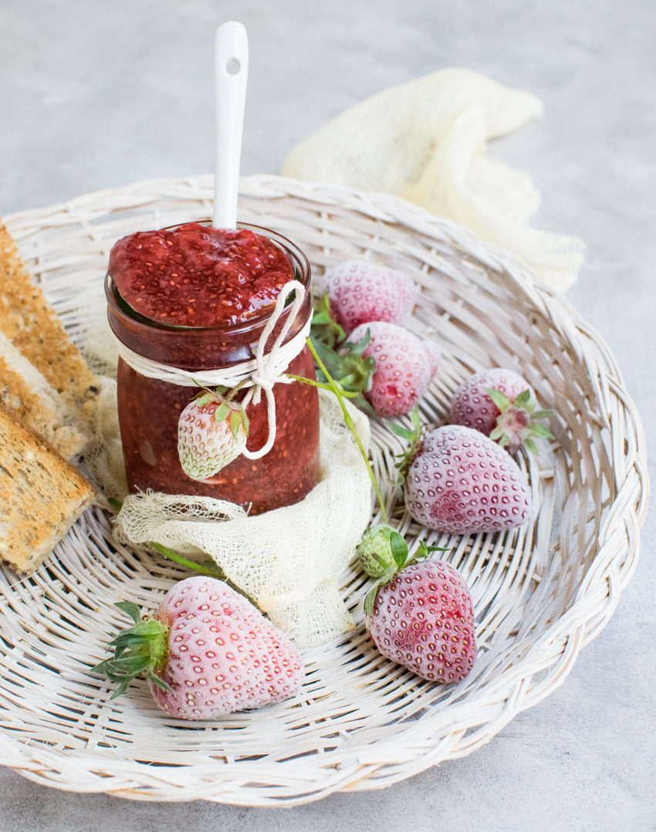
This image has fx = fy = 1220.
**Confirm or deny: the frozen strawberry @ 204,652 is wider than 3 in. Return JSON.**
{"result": false}

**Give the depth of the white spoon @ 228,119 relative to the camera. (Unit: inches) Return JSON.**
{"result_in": 14.6}

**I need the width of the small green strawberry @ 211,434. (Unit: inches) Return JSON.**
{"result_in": 0.8}

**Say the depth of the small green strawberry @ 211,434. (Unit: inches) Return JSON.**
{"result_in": 13.8}

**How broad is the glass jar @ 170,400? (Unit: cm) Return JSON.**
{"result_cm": 7.8}

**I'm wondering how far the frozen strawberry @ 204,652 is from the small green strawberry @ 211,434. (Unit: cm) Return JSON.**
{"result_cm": 6.3}

